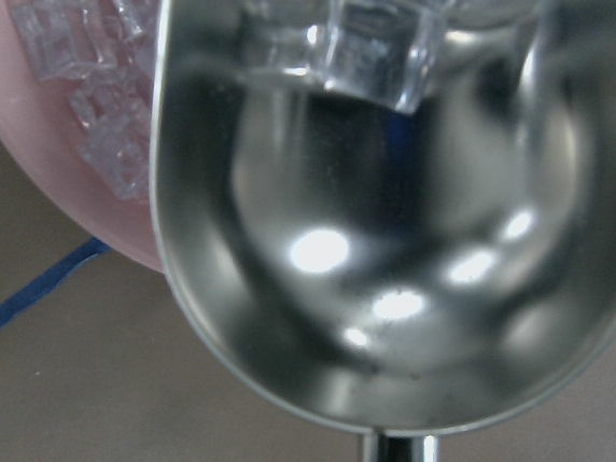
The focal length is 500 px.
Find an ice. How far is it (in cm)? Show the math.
Location: (68, 45)
Endpoints: (26, 48), (101, 24)
Apparent size = sqrt((101 - 26)^2 + (48 - 24)^2) = 79 px
Actual size ≈ 2.5 cm
Distance from the camera = focal length * actual size / apparent size = 500 * 2.5 / 79 = 15.8 cm
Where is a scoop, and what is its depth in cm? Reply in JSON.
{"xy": [405, 277], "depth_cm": 12.1}
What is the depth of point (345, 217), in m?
0.122
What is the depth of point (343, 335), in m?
0.116
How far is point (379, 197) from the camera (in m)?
0.122
